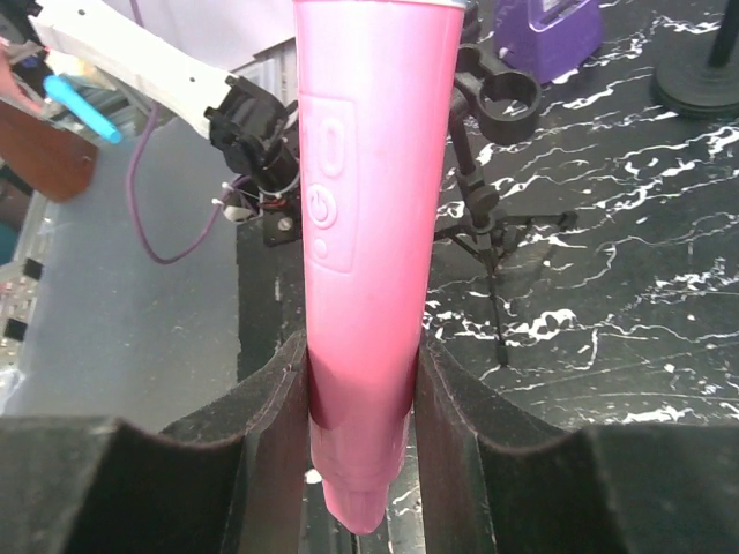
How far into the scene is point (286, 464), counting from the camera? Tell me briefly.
The z-distance from the camera to point (286, 464) is 9.2 cm.

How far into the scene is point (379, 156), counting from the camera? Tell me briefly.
The z-distance from the camera to point (379, 156) is 9.0 cm.

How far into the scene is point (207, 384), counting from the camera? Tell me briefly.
The z-distance from the camera to point (207, 384) is 51.8 cm.

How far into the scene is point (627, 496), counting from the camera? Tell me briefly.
The z-distance from the camera to point (627, 496) is 3.2 cm.

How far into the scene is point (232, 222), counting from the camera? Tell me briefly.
The z-distance from the camera to point (232, 222) is 62.3 cm.

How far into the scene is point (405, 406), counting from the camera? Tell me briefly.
The z-distance from the camera to point (405, 406) is 13.2 cm.

